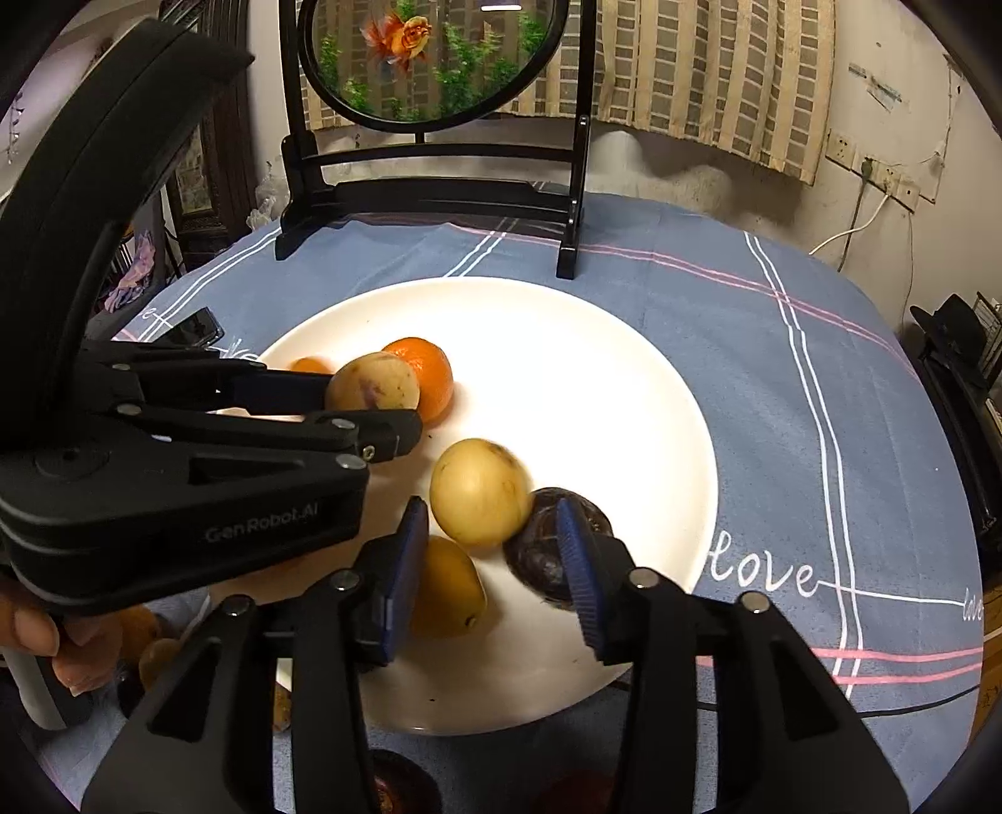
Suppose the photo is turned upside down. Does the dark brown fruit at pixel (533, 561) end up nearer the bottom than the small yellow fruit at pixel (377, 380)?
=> no
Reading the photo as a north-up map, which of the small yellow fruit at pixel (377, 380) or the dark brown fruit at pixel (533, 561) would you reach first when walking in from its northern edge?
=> the small yellow fruit
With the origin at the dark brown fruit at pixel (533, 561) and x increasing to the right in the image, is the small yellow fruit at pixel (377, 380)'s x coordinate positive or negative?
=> negative
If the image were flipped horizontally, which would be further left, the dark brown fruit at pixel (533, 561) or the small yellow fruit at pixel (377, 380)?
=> the dark brown fruit
